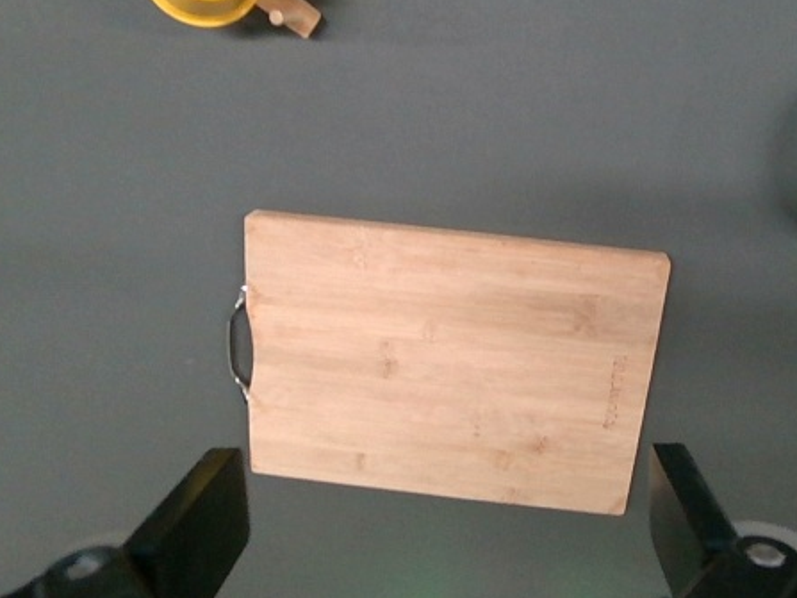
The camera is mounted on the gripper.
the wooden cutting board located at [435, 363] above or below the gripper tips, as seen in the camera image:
above
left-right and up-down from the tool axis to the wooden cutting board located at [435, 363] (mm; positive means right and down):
-38, 83
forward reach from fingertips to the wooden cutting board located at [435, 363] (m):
0.397
